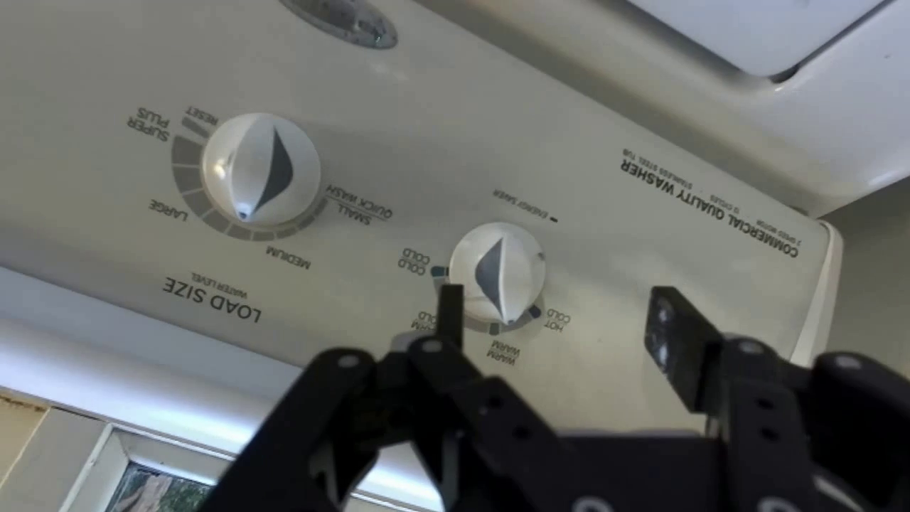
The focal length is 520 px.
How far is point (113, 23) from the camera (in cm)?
17.5
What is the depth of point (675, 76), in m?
0.231
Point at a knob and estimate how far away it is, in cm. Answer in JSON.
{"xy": [260, 157], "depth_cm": 16.6}
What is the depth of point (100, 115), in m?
0.177
